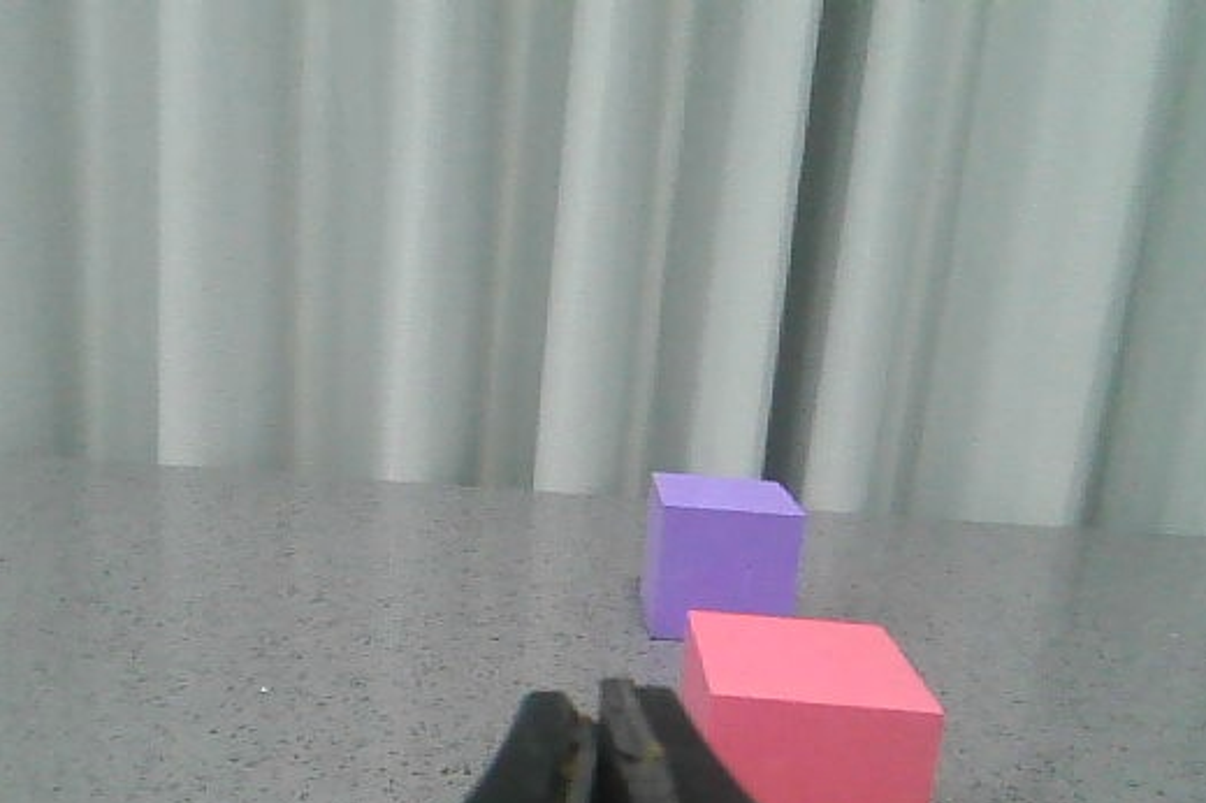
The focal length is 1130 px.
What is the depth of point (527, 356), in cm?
72.6
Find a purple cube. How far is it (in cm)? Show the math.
Position in the image: (722, 551)
Edges: (644, 553), (799, 565)
Size in the image = √((799 - 644)² + (565 - 553)²) = 155 px
Real size ≈ 6.6 cm
Depth = focal length × real size / size in the image = 1130 × 6.6 / 155 = 48.1 cm
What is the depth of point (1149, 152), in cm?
69.8
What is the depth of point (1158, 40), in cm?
67.3
